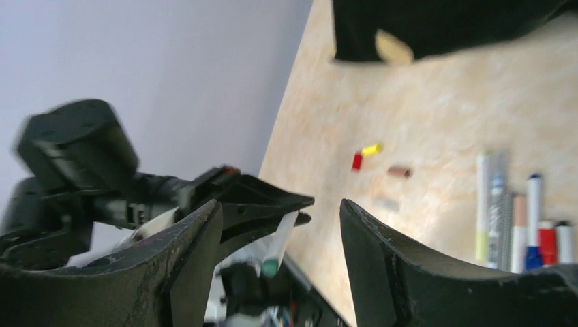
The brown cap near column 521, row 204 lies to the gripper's right.
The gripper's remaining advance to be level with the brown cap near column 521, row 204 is 80 mm.
